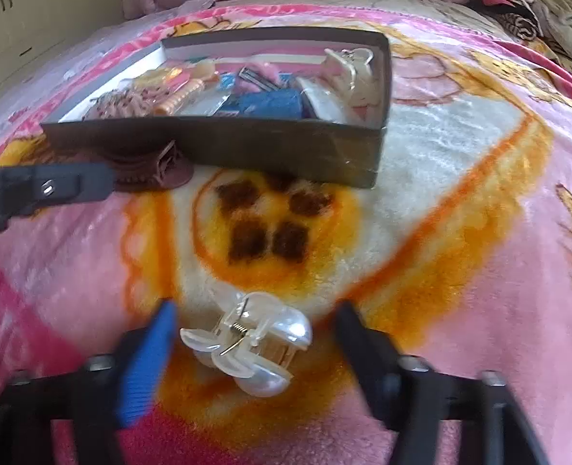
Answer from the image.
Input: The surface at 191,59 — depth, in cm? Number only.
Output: 34.2
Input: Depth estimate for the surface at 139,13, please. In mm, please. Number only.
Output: 1147
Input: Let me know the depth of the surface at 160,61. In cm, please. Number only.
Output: 34.3
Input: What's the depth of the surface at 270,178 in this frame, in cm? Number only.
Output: 17.2
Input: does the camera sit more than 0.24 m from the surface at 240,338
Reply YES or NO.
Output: NO.
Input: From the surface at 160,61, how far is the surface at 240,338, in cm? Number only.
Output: 40.5
